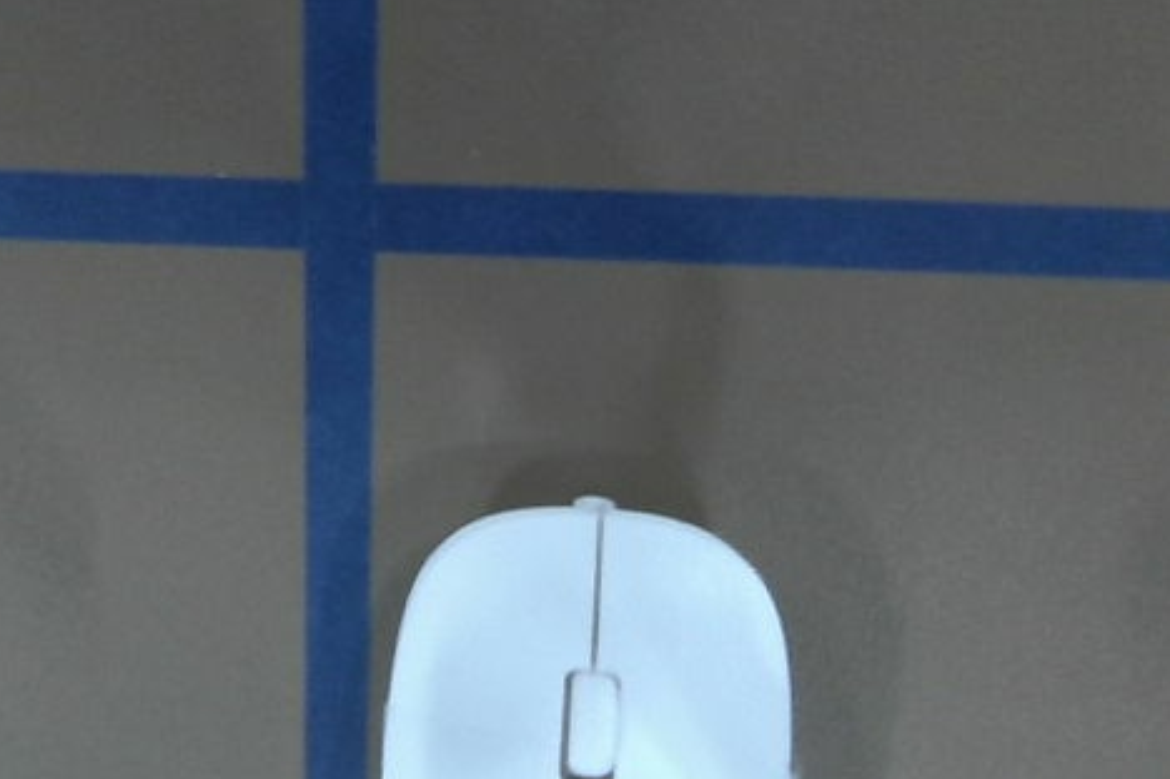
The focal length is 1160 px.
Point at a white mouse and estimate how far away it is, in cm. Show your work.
Location: (590, 740)
Edges: (387, 710), (790, 710)
Apparent size = 790 - 387 = 403 px
Actual size: about 5.2 cm
Distance from the camera = focal length * actual size / apparent size = 1160 * 5.2 / 403 = 15.0 cm
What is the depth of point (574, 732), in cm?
14.6
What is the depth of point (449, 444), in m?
0.164
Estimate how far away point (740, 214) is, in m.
0.153
